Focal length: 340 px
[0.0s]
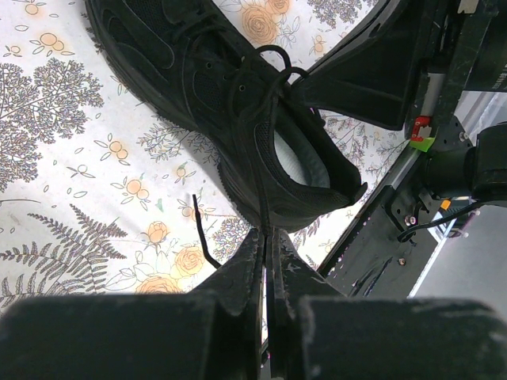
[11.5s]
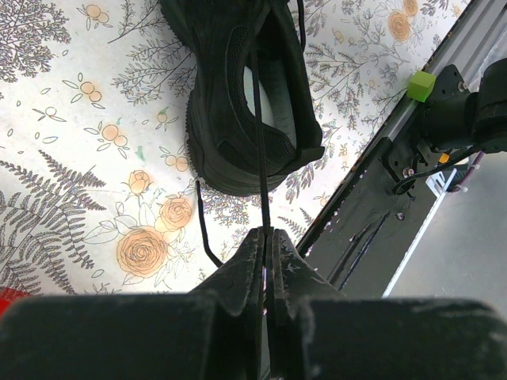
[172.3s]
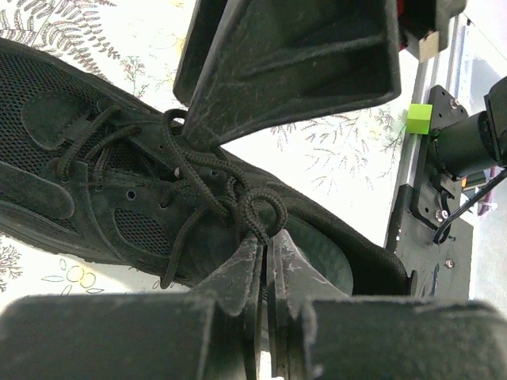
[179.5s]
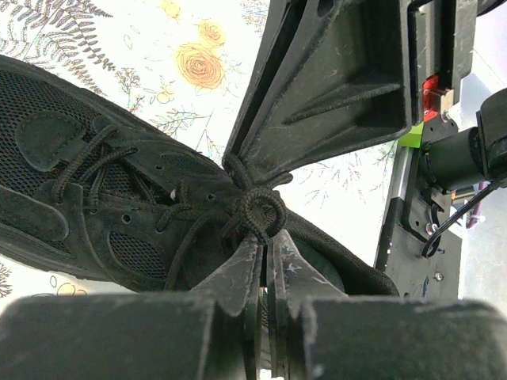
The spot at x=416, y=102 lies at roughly 13.5 centimeters from the camera.
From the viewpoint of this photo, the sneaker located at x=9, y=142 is 15.1 centimeters away.
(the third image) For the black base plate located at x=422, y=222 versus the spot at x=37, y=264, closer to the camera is the spot at x=37, y=264.
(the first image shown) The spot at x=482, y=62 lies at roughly 16.5 centimeters from the camera.
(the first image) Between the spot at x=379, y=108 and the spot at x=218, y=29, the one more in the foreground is the spot at x=379, y=108.
